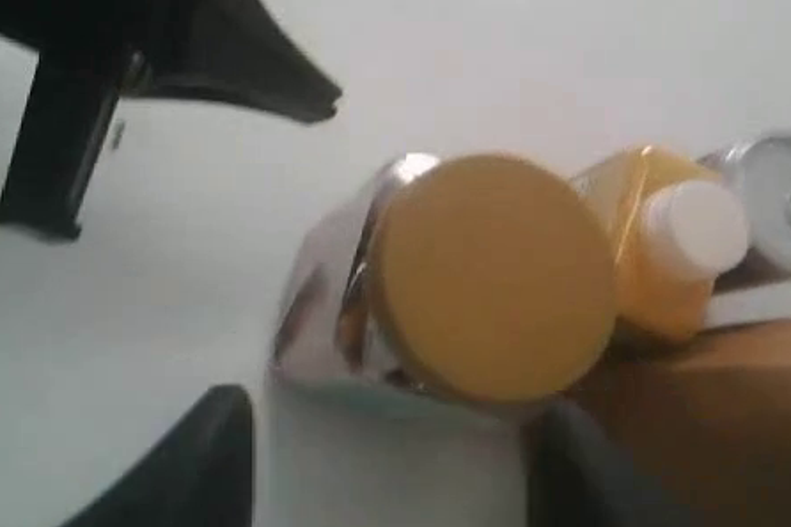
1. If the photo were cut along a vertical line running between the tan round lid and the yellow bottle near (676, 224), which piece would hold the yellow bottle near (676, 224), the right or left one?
right
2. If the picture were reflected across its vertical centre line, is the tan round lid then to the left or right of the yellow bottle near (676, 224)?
right
